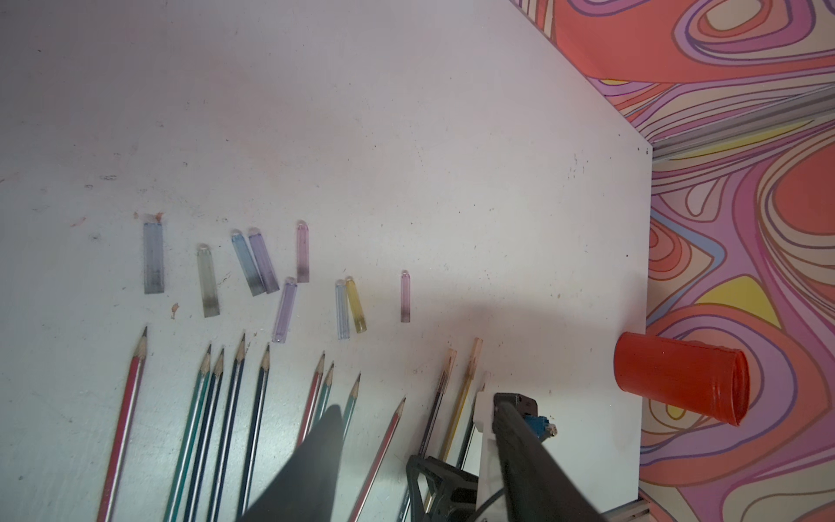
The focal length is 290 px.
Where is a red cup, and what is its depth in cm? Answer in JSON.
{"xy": [694, 376], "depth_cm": 44.3}
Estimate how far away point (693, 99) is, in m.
0.579
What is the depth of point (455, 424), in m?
0.338
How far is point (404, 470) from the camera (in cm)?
30.3
